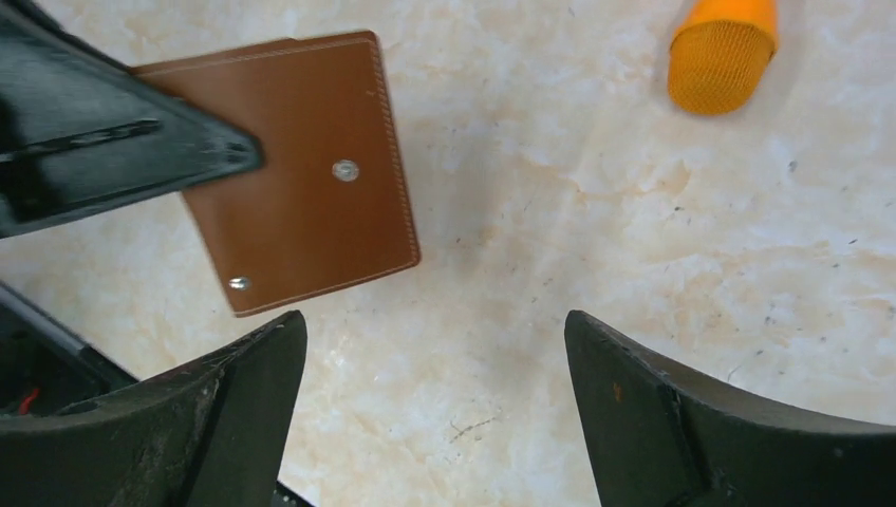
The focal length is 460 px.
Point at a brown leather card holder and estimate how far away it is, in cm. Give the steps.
Position in the image: (306, 222)
Edges: (253, 45), (303, 298)
Size in the image = √((303 - 253)² + (298 - 45)²) = 258 px
Real size ≈ 10.3 cm
Distance = focal length · real size / size in the image = 460 · 10.3 / 258 = 18.4 cm
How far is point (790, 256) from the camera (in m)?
0.24
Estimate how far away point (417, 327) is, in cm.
29.3
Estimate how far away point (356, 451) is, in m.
0.29
